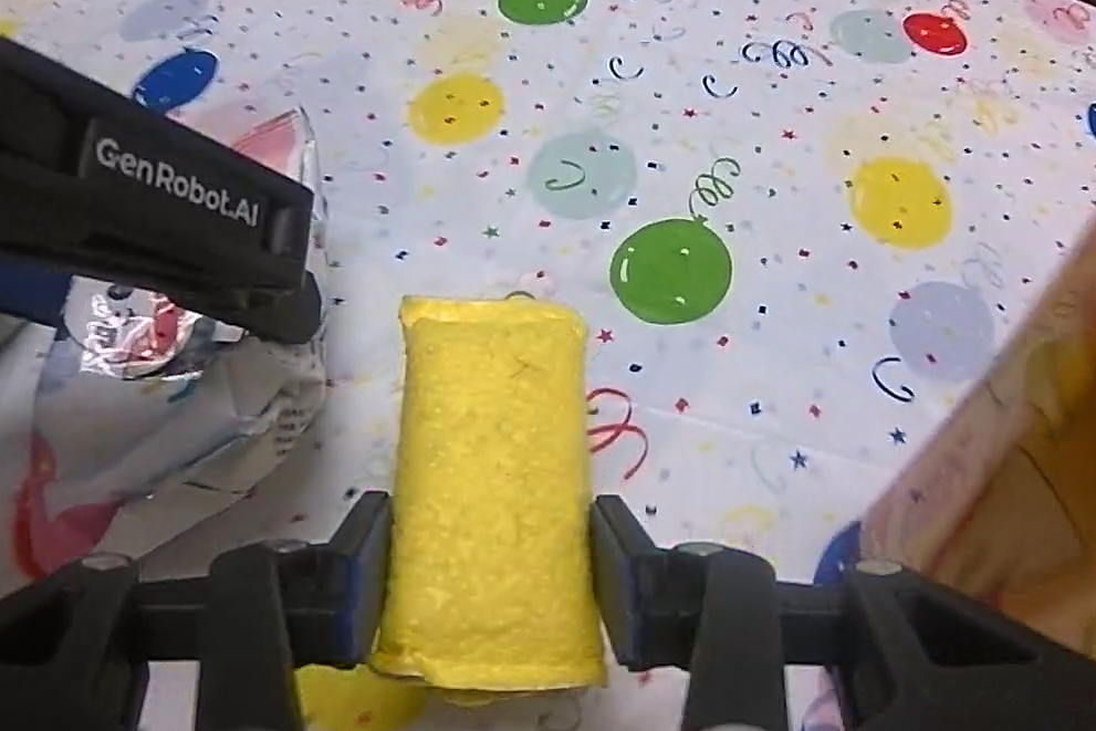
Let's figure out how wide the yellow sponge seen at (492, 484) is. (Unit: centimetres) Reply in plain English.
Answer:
The yellow sponge seen at (492, 484) is approximately 3 centimetres in width.
